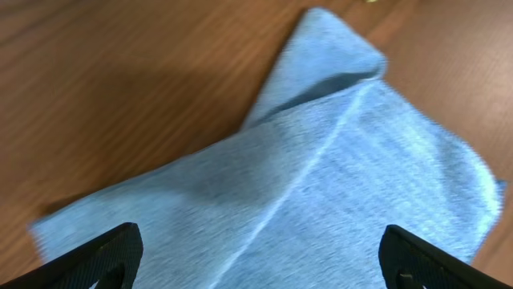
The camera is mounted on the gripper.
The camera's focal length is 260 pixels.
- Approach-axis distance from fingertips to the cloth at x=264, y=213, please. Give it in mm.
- 76 mm
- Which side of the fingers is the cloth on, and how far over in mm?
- Right by 5 mm
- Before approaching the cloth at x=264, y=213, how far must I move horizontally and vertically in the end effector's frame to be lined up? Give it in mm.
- Right by 5 mm, down by 55 mm
